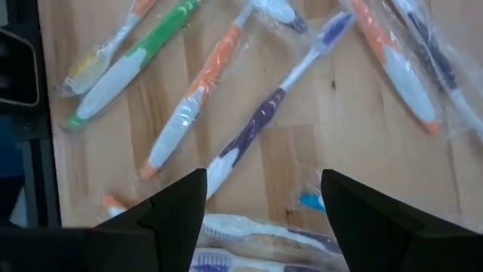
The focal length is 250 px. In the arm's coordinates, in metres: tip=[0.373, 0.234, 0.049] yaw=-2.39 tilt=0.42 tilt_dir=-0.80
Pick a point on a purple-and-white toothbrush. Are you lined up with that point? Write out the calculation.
Purple-and-white toothbrush: pixel (256, 128)
Going straight down, the gripper lands at: (258, 169)
Offset right in the picture ≈ -0.002 m
Offset up in the picture ≈ 0.027 m
Picture right, in the arm's axes = (cos(yaw), sin(yaw)) = (cos(-2.39), sin(-2.39)) = (-0.731, -0.683)
Picture up, in the arm's axes = (-sin(yaw), cos(yaw)) = (0.683, -0.731)
Move = offset right × picture right + offset up × picture up = -0.002 × (-0.731, -0.683) + 0.027 × (0.683, -0.731) = (0.020, -0.018) m
Goal = tip + move = (0.373, 0.234) + (0.020, -0.018) = (0.393, 0.216) m
Length of the move = √(0.020² + (-0.018)²) = 0.027 m
Lined up (within 0.02 m)? 0.027 ≥ 0.02, so no
